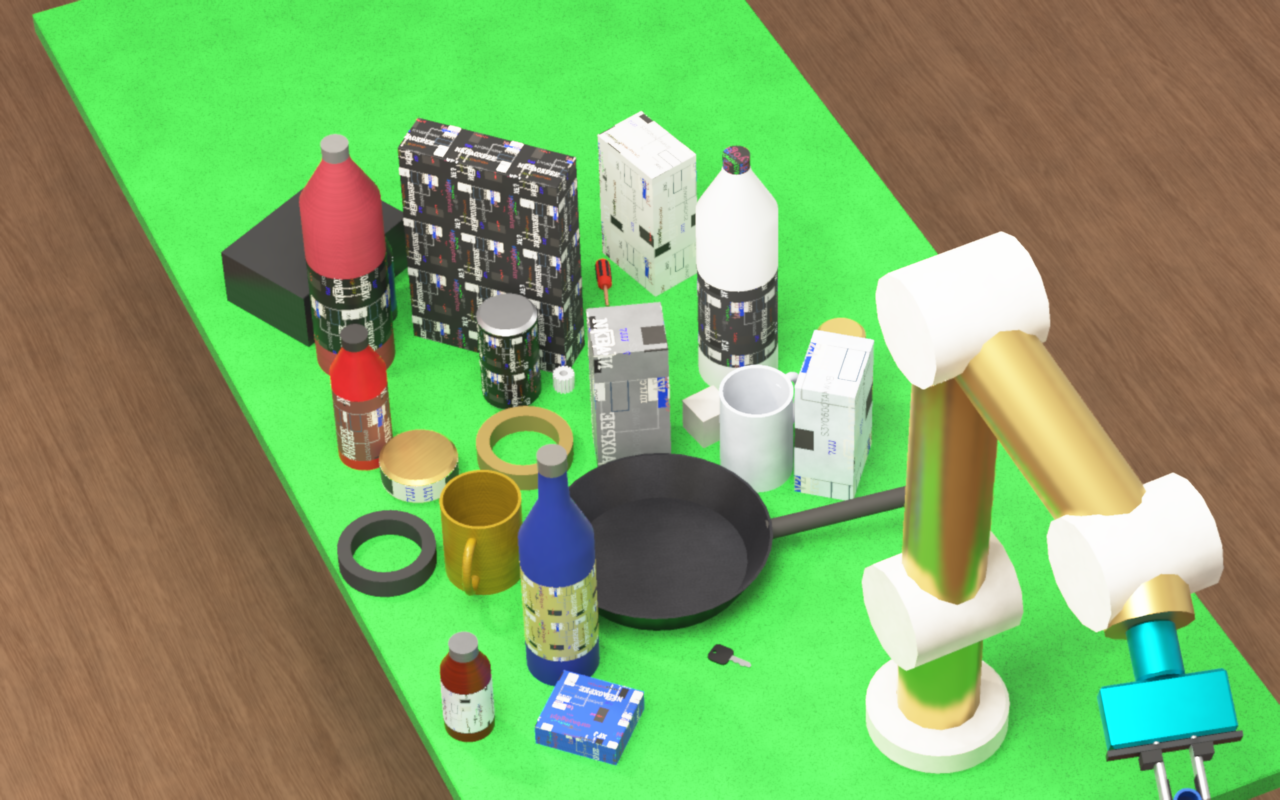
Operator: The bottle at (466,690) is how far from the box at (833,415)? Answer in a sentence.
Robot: The straight-line distance between the box at (833,415) and the bottle at (466,690) is 1.7 ft.
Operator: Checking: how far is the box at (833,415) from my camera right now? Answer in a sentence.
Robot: The box at (833,415) has a depth from the camera of 13.6 ft.
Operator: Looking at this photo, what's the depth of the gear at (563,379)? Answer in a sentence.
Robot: The camera is separated from the gear at (563,379) by 14.3 ft.
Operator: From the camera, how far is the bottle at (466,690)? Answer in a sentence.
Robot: Measured from the camera, the bottle at (466,690) is 13.0 ft away.
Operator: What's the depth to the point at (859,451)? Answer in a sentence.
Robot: In camera coordinates, the point at (859,451) has a depth of 13.9 ft.
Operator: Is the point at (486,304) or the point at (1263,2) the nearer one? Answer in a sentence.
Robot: The point at (486,304) and the point at (1263,2) differ in depth, and the closer of them is the point at (486,304).
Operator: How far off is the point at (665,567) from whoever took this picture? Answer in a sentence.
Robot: The point at (665,567) lies at roughly 13.7 ft from the camera.
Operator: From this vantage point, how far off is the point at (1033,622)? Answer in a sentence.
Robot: In camera coordinates, the point at (1033,622) has a depth of 13.5 ft.
